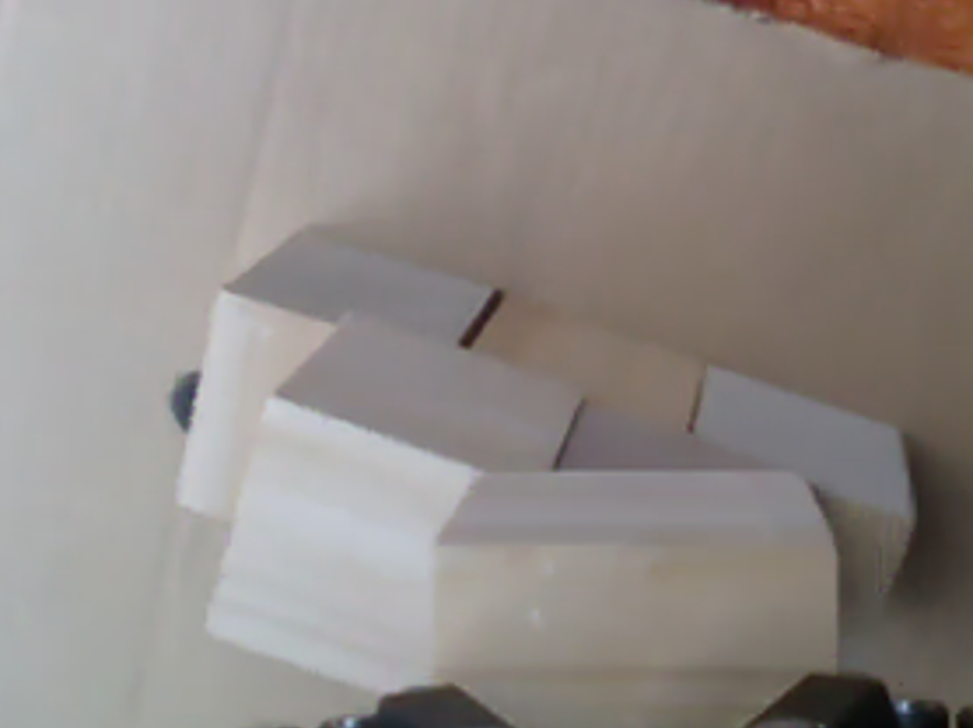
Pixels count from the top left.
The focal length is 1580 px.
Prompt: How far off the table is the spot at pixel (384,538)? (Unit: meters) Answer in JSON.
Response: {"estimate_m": 0.126}

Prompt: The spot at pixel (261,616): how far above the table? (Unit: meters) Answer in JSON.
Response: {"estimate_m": 0.126}

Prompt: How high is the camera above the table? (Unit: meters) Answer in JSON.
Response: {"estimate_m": 0.423}

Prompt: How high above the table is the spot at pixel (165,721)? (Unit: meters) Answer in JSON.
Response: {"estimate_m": 0.000}

